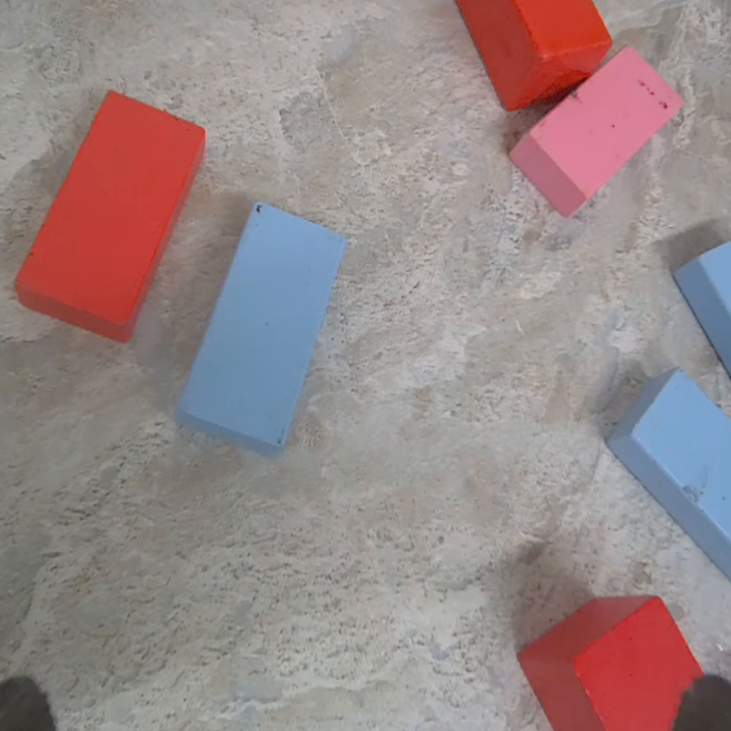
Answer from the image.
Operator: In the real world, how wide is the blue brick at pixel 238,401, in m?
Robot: 0.027 m
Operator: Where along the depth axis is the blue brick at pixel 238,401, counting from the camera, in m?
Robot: 0.185 m
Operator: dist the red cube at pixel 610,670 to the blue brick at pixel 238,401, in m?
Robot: 0.103 m
